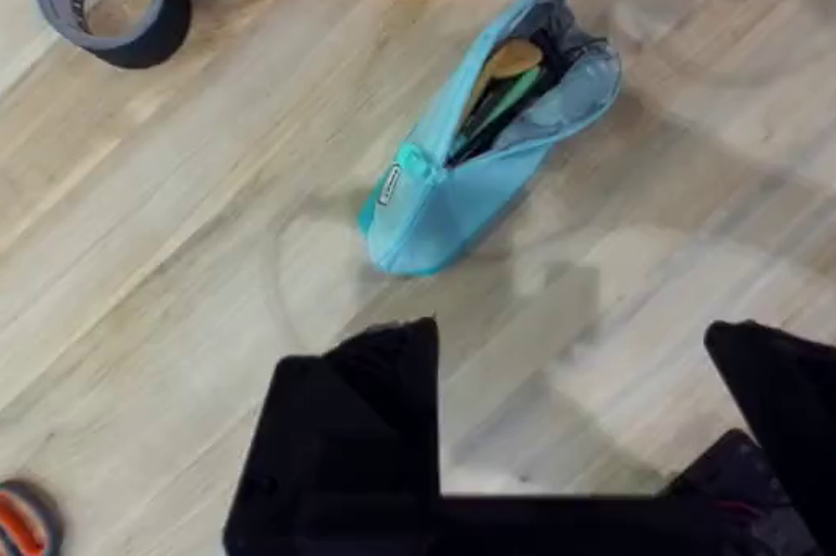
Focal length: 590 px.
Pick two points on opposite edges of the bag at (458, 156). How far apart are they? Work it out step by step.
True size ≈ 23.0 cm
Opposite edges: (367, 248), (583, 32)
Size in pixels = √((583 − 367)² + (248 − 32)²) = 305 px
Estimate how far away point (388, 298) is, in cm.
48.9
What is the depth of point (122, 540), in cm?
49.7
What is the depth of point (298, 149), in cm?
47.8
